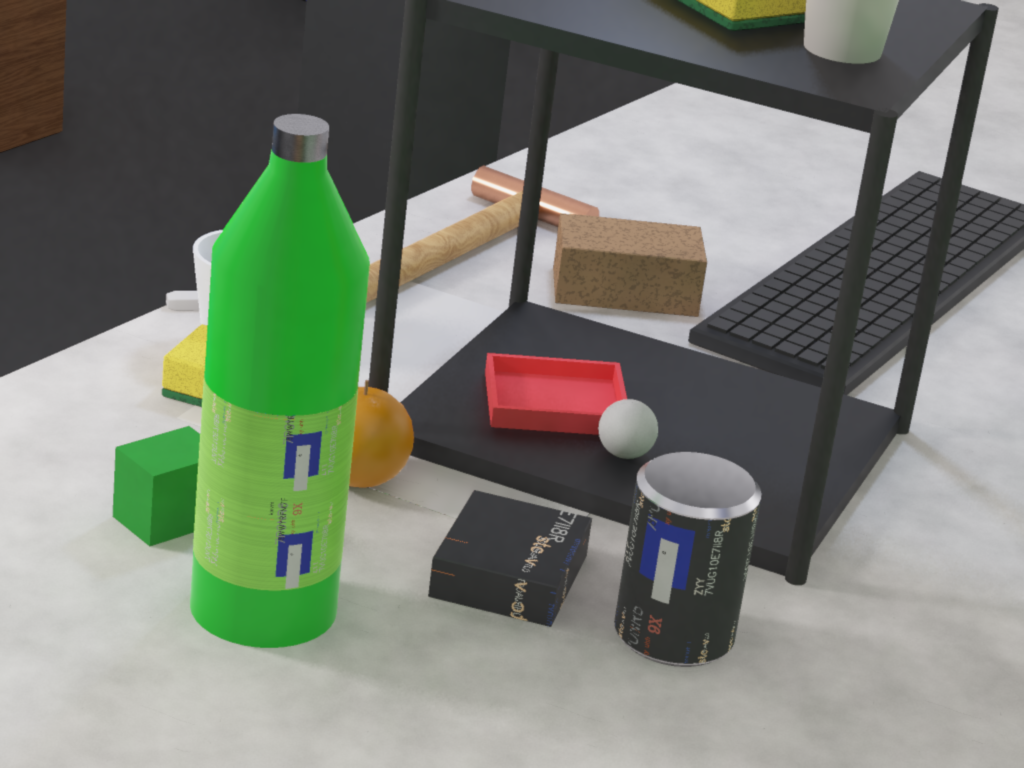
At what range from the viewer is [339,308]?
53.60 inches

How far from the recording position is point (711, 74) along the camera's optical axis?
1474mm

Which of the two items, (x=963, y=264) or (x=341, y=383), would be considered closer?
(x=341, y=383)

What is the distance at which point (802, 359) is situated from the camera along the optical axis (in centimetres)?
183.4

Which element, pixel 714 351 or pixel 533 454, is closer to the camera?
pixel 533 454

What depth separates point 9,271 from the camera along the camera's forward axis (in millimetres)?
3397

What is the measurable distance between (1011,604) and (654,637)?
26.3 centimetres

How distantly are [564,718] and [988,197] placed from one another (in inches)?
35.50

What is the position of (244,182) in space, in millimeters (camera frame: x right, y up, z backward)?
(-405, 305, -3756)

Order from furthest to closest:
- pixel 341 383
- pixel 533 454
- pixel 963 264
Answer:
1. pixel 963 264
2. pixel 533 454
3. pixel 341 383

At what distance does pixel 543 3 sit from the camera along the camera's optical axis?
1.542 meters

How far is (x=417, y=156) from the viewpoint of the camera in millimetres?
3379

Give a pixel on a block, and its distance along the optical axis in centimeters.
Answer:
(157, 485), 151.6 centimeters

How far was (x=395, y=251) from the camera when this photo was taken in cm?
160.7

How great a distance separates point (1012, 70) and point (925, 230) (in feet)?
1.658

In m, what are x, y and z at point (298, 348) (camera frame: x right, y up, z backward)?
(-0.117, 0.019, -1.361)

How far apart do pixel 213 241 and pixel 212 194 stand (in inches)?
77.05

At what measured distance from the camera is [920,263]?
2.014m

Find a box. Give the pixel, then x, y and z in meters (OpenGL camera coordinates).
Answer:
(510, 558), at (-0.001, -0.106, -1.513)
